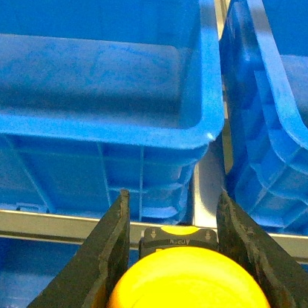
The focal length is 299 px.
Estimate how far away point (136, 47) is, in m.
0.504
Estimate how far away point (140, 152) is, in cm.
19.6
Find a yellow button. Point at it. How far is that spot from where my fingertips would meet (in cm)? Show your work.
Where the fingertips would meet: pixel (173, 202), depth: about 10.1 cm
Yellow button: pixel (185, 281), depth: about 6.6 cm
Ahead = object depth - fingertip depth = 6.6 - 10.1 = -3.5 cm
Right of the fingertips: about 0.0 cm
Down from the fingertips: about 1.0 cm
Total distance = sqrt(ahead^2 + right^2 + down^2) = sqrt((-3.5)^2 + 0.0^2 + 1.0^2) = 3.6 cm
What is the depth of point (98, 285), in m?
0.061
